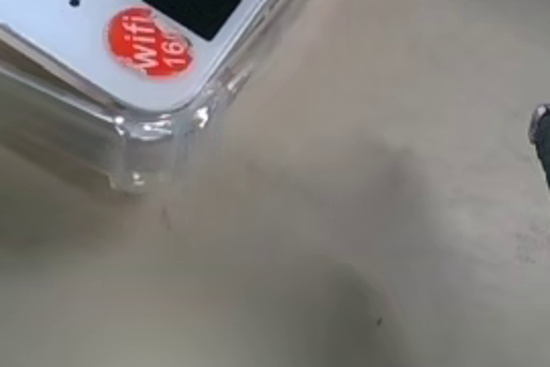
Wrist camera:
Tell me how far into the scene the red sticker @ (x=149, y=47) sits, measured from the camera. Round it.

Roughly 11 cm.

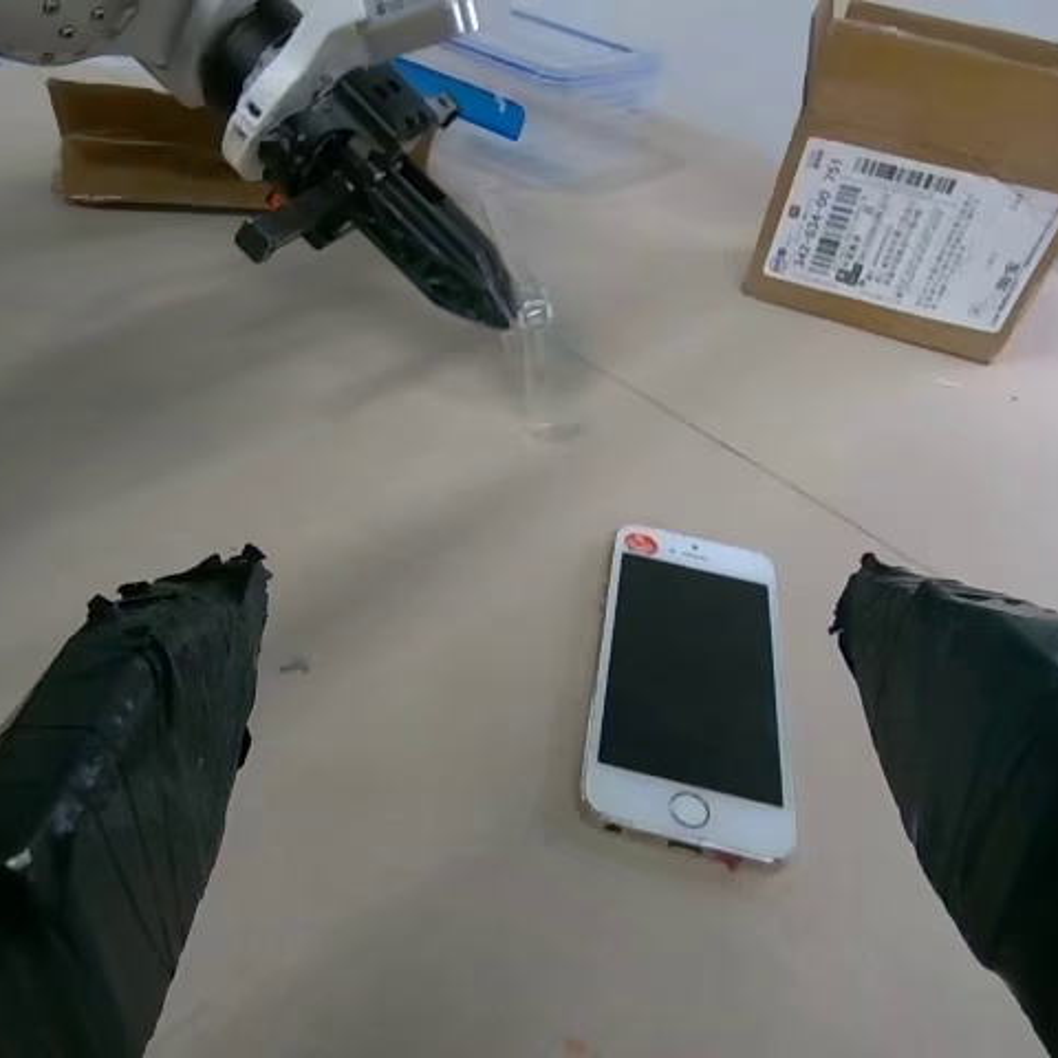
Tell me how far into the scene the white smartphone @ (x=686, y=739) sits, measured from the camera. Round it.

Roughly 23 cm.

